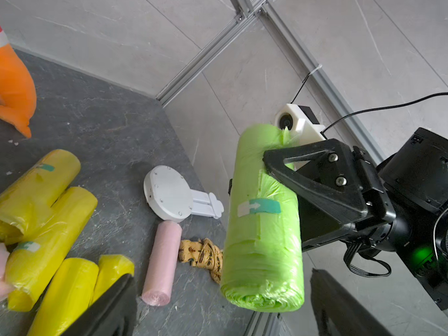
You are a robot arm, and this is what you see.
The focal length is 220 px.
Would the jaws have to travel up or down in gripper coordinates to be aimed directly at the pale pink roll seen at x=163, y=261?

down

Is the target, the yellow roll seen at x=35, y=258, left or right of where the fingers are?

left

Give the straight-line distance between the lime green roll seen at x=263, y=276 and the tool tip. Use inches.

0.8

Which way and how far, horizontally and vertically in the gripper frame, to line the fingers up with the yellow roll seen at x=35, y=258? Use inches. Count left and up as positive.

8.3, -4.4

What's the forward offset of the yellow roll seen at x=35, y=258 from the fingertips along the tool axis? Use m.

0.111

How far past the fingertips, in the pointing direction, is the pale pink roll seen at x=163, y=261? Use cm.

21.6

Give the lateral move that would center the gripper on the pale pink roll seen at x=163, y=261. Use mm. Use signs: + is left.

111

